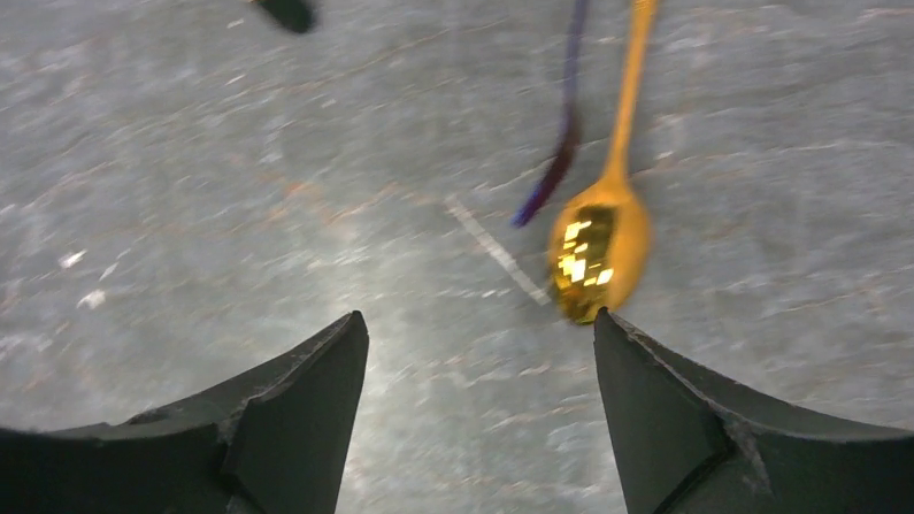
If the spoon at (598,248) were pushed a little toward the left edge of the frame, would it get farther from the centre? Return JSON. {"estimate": "no"}
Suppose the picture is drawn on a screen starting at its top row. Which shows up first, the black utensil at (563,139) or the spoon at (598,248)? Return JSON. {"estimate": "the black utensil"}
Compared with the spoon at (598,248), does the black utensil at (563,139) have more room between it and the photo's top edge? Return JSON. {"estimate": "no"}
